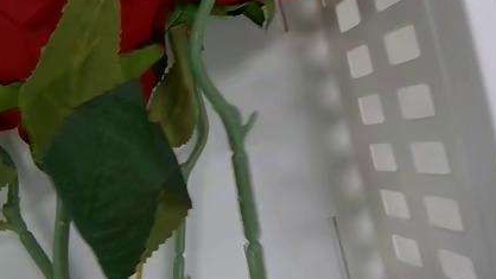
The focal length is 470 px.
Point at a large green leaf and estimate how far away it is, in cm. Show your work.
Pixel: (121, 181)
Edges: (81, 105), (157, 246)
Apparent size = sqrt((157 - 81)**2 + (246 - 105)**2) = 160 px
Physical size ~ 3.9 cm
Depth = focal length * physical size / apparent size = 470 * 3.9 / 160 = 11.5 cm
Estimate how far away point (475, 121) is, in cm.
17.2
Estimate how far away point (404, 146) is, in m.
0.22
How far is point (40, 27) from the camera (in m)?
0.15
